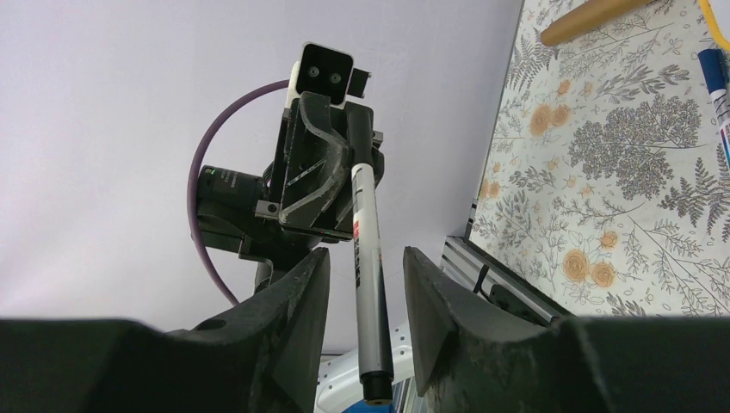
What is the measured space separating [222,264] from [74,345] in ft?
2.38

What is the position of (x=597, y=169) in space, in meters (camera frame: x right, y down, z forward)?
(0.268, -0.049, 0.432)

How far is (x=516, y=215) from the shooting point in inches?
22.58

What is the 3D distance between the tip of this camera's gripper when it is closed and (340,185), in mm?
57

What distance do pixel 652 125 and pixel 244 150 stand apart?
0.59 m

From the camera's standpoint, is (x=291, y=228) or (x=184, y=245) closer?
(x=291, y=228)

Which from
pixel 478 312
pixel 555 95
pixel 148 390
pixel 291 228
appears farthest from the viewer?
pixel 555 95

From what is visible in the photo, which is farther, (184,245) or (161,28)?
(184,245)

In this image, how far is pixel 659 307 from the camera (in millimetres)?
346

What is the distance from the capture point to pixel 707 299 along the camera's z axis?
30.9 cm

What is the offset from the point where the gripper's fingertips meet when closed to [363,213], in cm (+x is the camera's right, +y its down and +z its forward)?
(-0.1, -1.7, 0.5)

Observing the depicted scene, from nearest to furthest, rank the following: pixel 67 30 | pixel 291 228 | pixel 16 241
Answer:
pixel 291 228 → pixel 67 30 → pixel 16 241

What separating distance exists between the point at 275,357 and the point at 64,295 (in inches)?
32.43

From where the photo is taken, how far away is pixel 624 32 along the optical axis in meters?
0.42

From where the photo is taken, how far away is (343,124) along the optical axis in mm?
259

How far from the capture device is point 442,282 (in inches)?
4.08

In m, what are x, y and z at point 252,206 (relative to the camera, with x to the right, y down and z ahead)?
(-0.102, -0.003, 0.327)

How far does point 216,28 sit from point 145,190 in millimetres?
305

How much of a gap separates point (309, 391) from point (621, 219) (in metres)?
0.41

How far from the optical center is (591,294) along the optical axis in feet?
1.38

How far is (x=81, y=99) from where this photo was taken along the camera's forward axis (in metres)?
0.60

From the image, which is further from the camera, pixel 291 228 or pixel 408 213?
pixel 408 213

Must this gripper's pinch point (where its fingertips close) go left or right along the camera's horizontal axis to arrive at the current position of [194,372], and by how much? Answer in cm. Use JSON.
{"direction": "left", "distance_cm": 1.9}

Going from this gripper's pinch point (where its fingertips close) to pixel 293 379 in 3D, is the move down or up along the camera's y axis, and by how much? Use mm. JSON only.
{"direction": "down", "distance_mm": 17}

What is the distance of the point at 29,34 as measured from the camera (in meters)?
0.56

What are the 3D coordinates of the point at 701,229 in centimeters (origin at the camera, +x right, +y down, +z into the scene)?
(28.8, 1.6, 31.9)

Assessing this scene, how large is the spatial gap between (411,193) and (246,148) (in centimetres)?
32.8
